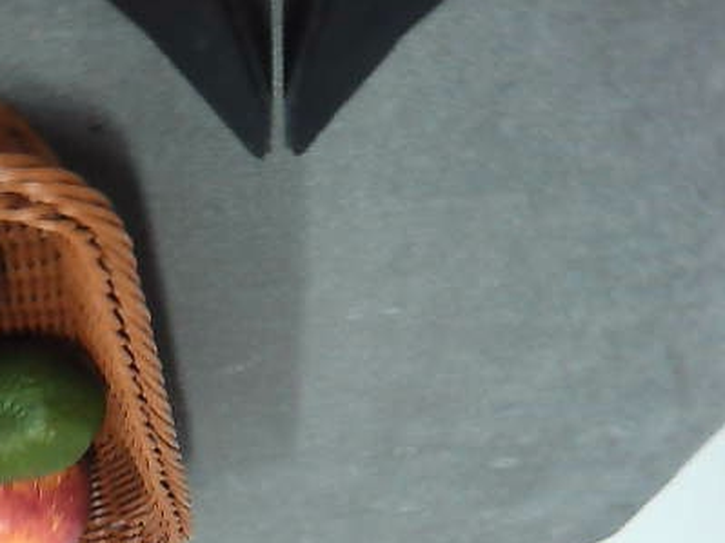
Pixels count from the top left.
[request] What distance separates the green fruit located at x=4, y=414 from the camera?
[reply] The camera is 299 mm from the green fruit located at x=4, y=414.
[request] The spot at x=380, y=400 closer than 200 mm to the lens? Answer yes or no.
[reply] No
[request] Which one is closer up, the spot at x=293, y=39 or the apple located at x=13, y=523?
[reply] The spot at x=293, y=39 is closest.
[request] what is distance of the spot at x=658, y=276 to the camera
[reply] The camera is 384 mm from the spot at x=658, y=276.
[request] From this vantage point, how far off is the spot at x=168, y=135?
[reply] Approximately 271 mm.
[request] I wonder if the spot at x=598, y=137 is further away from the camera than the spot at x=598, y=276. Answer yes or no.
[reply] No
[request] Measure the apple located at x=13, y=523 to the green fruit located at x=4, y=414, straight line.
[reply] 69 mm or so.
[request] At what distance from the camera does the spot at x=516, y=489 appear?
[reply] It's about 585 mm away.
